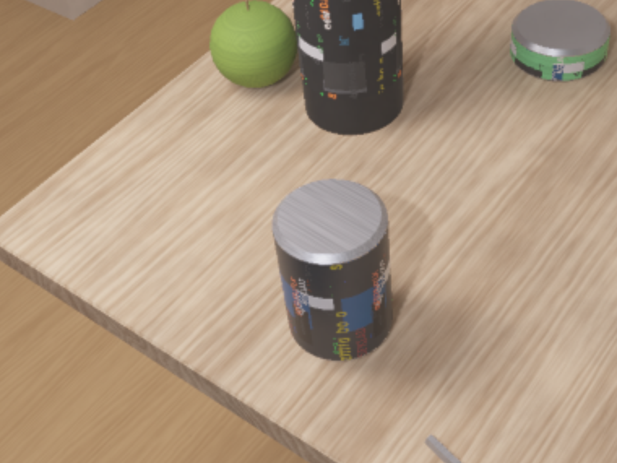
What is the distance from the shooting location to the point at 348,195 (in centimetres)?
60.7

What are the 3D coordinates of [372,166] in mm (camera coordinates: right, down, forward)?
(53, -54, 783)

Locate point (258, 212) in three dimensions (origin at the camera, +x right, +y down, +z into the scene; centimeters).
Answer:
(-4.0, -1.6, 75.9)

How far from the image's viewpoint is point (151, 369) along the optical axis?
1.41 m

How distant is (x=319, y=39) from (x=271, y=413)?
29.8 cm

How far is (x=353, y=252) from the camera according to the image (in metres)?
0.58

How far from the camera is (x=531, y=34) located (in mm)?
827

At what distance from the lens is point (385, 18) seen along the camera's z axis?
738 millimetres

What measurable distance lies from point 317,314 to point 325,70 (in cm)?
24.0

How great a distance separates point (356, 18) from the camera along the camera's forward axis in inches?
28.52

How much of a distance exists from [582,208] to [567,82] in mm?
156

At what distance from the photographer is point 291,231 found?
1.936 feet

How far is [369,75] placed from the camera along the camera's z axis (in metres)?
0.77
